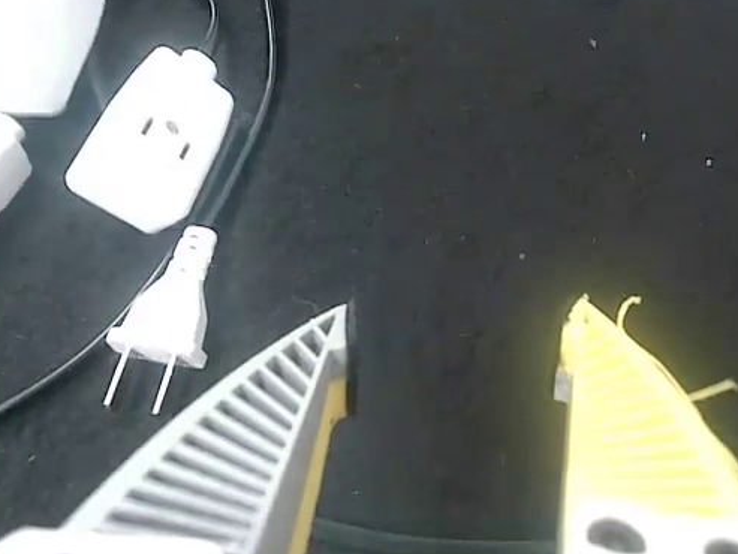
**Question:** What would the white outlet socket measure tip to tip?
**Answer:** 5.9 centimeters

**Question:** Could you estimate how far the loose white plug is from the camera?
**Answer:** 17.7 centimeters

